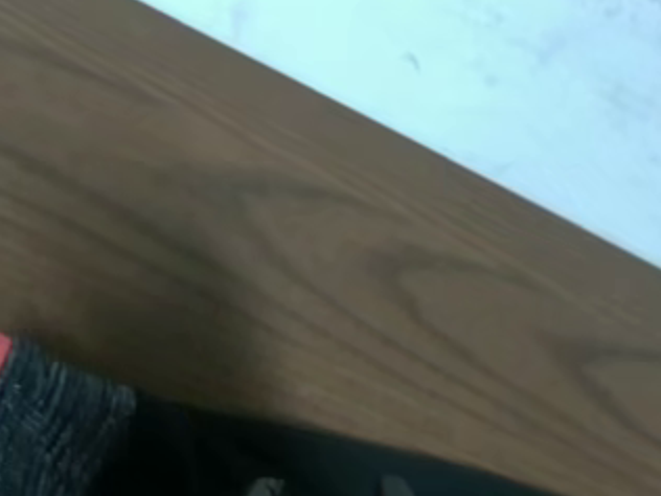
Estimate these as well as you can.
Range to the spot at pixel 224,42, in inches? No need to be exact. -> Looks like 15 inches.
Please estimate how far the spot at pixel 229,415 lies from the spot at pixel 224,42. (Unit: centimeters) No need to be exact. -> Somewhere around 22 centimeters.
